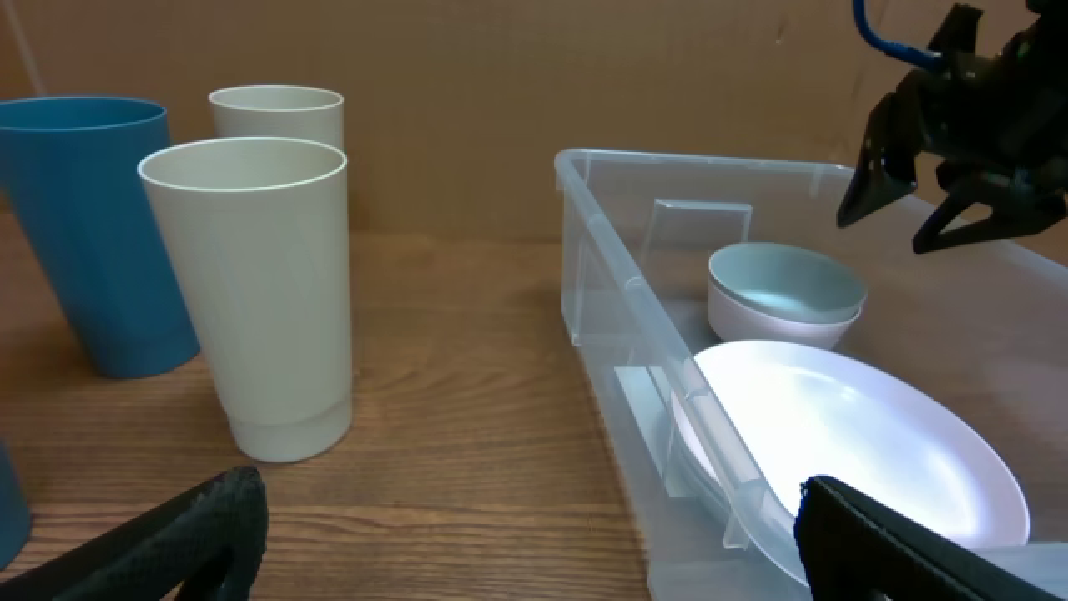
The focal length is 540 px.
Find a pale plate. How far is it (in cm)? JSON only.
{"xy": [831, 419], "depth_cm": 34.9}
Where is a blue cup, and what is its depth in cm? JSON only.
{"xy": [75, 141], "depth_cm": 27.8}
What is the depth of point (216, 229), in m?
0.228
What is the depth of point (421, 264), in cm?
54.5
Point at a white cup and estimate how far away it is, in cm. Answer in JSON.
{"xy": [246, 192], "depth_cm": 22.2}
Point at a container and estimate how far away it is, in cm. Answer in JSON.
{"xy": [958, 328], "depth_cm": 37.5}
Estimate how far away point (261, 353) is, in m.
0.266
